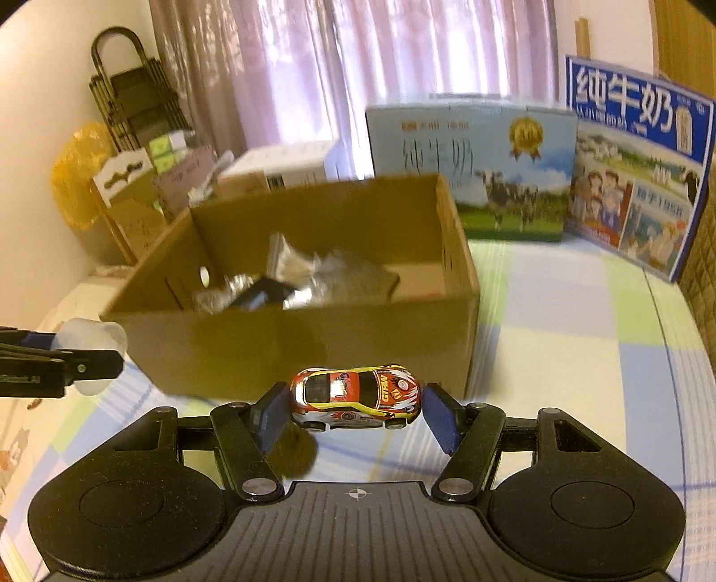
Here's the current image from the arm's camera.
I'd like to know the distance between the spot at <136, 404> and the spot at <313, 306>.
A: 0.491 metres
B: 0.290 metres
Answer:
B
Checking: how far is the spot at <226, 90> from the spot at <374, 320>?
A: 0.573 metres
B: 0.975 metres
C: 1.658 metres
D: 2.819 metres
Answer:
C
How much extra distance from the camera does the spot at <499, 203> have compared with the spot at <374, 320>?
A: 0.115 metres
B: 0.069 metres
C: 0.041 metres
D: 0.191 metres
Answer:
D
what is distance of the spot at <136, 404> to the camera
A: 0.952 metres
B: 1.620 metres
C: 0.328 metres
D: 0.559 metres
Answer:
C
